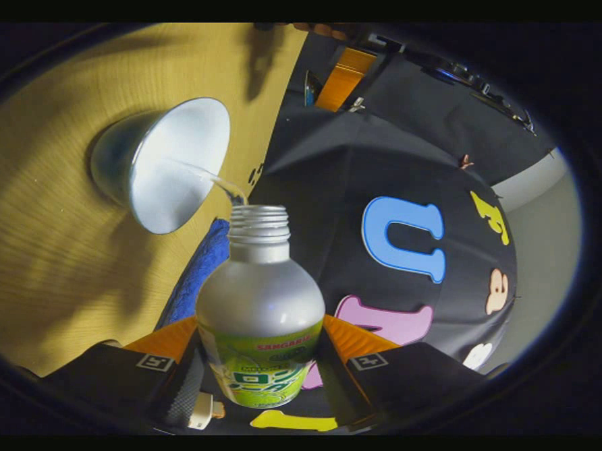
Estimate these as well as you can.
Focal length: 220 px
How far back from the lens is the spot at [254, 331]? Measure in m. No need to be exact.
Somewhere near 0.07 metres.
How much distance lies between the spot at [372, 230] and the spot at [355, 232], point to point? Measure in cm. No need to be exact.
About 5 centimetres apart.
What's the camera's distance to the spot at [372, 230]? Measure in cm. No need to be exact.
Roughly 57 centimetres.
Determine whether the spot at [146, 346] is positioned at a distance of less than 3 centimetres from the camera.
No
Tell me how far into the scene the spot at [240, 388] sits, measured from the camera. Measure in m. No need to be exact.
The depth is 0.09 metres.
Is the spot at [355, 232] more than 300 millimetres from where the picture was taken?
Yes
